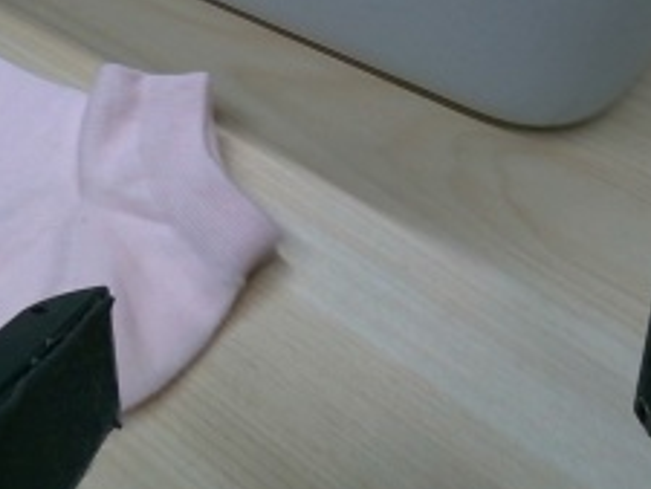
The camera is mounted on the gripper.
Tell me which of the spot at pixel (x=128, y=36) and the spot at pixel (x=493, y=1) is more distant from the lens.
The spot at pixel (x=128, y=36)
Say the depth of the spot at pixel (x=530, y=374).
About 14.6 centimetres
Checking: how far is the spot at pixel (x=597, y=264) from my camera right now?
About 16.0 centimetres
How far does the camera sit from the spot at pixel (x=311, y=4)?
About 18.9 centimetres
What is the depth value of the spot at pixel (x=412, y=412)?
About 14.3 centimetres
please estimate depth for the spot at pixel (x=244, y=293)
About 16.3 centimetres
